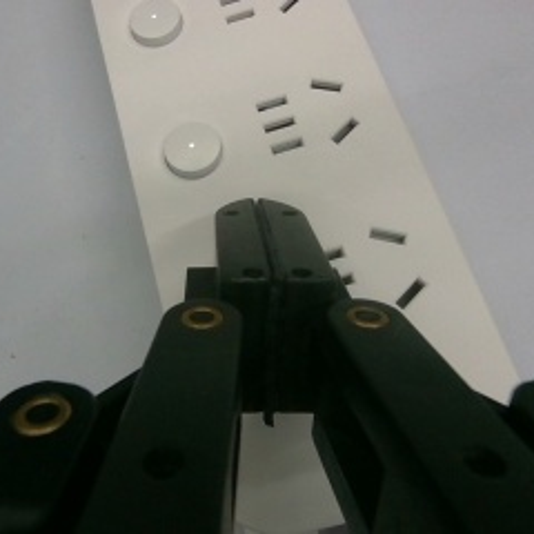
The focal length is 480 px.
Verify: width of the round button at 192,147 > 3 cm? No.
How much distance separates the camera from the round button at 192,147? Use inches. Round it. 5 in.
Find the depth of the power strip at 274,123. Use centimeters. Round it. 13 cm.
